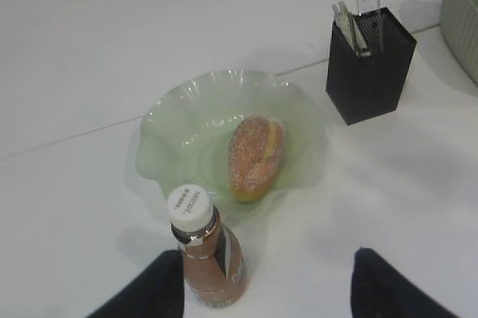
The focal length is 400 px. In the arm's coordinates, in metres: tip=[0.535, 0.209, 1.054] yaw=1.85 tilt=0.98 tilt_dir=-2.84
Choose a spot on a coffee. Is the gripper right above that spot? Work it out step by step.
Coffee: at (204, 250)
Spot straight below the gripper: below the image
Error right in the image ≈ -0.052 m
Error up in the image ≈ 0.085 m
Image right, in the arm's axes = (cos(yaw), sin(yaw)) = (cos(1.85), sin(1.85)) = (-0.276, 0.961)
Image up, in the arm's axes = (-sin(yaw), cos(yaw)) = (-0.961, -0.276)
Move = error right × image right + error up × image up = -0.052 × (-0.276, 0.961) + 0.085 × (-0.961, -0.276) = (-0.067, -0.073) m
New position = tip + move = (0.535, 0.209) + (-0.067, -0.073) = (0.468, 0.136) m
Length of the move = √((-0.067)² + (-0.073)²) = 0.099 m
Lined up (within 0.02 m)? 0.099 ≥ 0.02, so no
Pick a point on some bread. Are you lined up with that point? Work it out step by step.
Bread: at (255, 156)
Spot straight below the gripper: below the image
Error right in the image ≈ -0.018 m
Error up in the image ≈ 0.220 m
Image right, in the arm's axes = (cos(yaw), sin(yaw)) = (cos(1.85), sin(1.85)) = (-0.276, 0.961)
Image up, in the arm's axes = (-sin(yaw), cos(yaw)) = (-0.961, -0.276)
Move = error right × image right + error up × image up = -0.018 × (-0.276, 0.961) + 0.220 × (-0.961, -0.276) = (-0.206, -0.078) m
New position = tip + move = (0.535, 0.209) + (-0.206, -0.078) = (0.329, 0.131) m
Length of the move = √((-0.206)² + (-0.078)²) = 0.220 m
Lined up (within 0.02 m)? 0.220 ≥ 0.02, so no
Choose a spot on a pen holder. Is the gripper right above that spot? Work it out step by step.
Pen holder: at (369, 69)
Spot straight below the gripper: below the image
Error right in the image ≈ 0.112 m
Error up in the image ≈ 0.315 m
Image right, in the arm's axes = (cos(yaw), sin(yaw)) = (cos(1.85), sin(1.85)) = (-0.276, 0.961)
Image up, in the arm's axes = (-sin(yaw), cos(yaw)) = (-0.961, -0.276)
Move = error right × image right + error up × image up = 0.112 × (-0.276, 0.961) + 0.315 × (-0.961, -0.276) = (-0.334, 0.021) m
New position = tip + move = (0.535, 0.209) + (-0.334, 0.021) = (0.201, 0.230) m
Length of the move = √((-0.334)² + 0.021²) = 0.335 m
Lined up (within 0.02 m)? 0.335 ≥ 0.02, so no
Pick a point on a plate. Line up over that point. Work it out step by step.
Plate: at (175, 129)
Spot straight below the gripper: below the image
Error right in the image ≈ -0.120 m
Error up in the image ≈ 0.287 m
Image right, in the arm's axes = (cos(yaw), sin(yaw)) = (cos(1.85), sin(1.85)) = (-0.276, 0.961)
Image up, in the arm's axes = (-sin(yaw), cos(yaw)) = (-0.961, -0.276)
Move = error right × image right + error up × image up = -0.120 × (-0.276, 0.961) + 0.287 × (-0.961, -0.276) = (-0.243, -0.195) m
New position = tip + move = (0.535, 0.209) + (-0.243, -0.195) = (0.292, 0.014) m
Length of the move = √((-0.243)² + (-0.195)²) = 0.312 m
Already lined up (within 0.02 m)? 0.312 ≥ 0.02, so no
